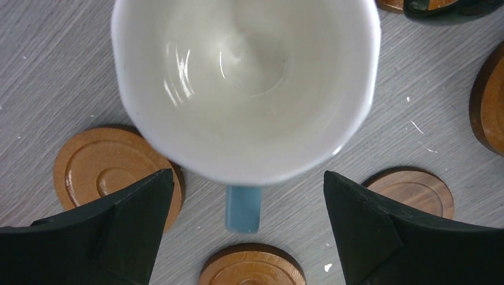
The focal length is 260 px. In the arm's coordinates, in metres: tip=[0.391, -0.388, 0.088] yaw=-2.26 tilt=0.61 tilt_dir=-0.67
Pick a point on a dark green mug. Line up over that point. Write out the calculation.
Dark green mug: pixel (454, 14)
Spot straight below the gripper: (247, 174)
Error right in the image ≈ 0.085 m
Error up in the image ≈ 0.079 m
Image right, in the arm's axes = (cos(yaw), sin(yaw)) = (cos(-2.26), sin(-2.26)) = (-0.636, -0.772)
Image up, in the arm's axes = (-sin(yaw), cos(yaw)) = (0.772, -0.636)
Move = error right × image right + error up × image up = 0.085 × (-0.636, -0.772) + 0.079 × (0.772, -0.636) = (0.007, -0.116) m
Target = tip + move = (0.391, -0.388) + (0.007, -0.116) = (0.398, -0.504) m
Length of the move = √(0.007² + (-0.116)²) = 0.116 m
Lined up to begin with (within 0.02 m)? 0.116 ≥ 0.02, so no
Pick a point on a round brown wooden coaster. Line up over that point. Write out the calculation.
Round brown wooden coaster: pixel (249, 263)
Spot straight below the gripper: (247, 174)
Error right in the image ≈ 0.000 m
Error up in the image ≈ -0.114 m
Image right, in the arm's axes = (cos(yaw), sin(yaw)) = (cos(-2.26), sin(-2.26)) = (-0.636, -0.772)
Image up, in the arm's axes = (-sin(yaw), cos(yaw)) = (0.772, -0.636)
Move = error right × image right + error up × image up = 0.000 × (-0.636, -0.772) + (-0.114) × (0.772, -0.636) = (-0.088, 0.073) m
Target = tip + move = (0.391, -0.388) + (-0.088, 0.073) = (0.303, -0.315) m
Length of the move = √((-0.088)² + 0.073²) = 0.114 m
Lined up to begin with (within 0.02 m)? 0.114 ≥ 0.02, so no
